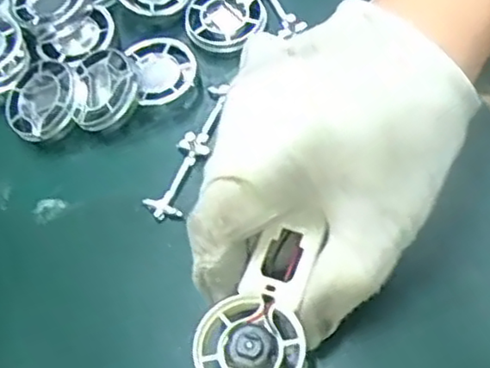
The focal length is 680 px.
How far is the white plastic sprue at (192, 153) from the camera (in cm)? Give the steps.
Endpoints: (229, 86), (153, 216)
Actual size: about 6.8 cm
Size in the image = sqrt((229 - 153)^2 + (216 - 86)^2) = 151 px
Distance from the camera = focal length * actual size / size in the image = 680 * 6.8 / 151 = 30.6 cm
